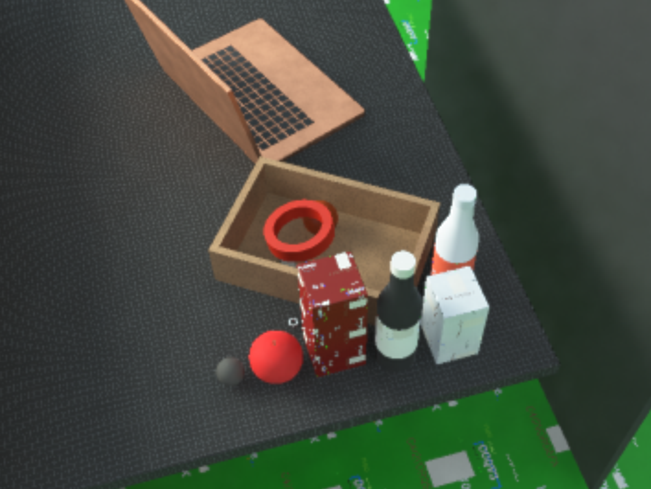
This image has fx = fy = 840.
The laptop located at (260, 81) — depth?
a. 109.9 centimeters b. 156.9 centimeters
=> b
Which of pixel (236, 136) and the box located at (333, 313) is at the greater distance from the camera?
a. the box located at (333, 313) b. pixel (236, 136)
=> b
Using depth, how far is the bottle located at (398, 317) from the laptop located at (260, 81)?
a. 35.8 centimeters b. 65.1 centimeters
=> b
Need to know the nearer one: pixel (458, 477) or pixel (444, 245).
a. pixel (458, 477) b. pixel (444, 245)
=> b
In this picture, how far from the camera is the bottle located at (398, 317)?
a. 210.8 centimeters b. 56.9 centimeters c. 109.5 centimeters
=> c
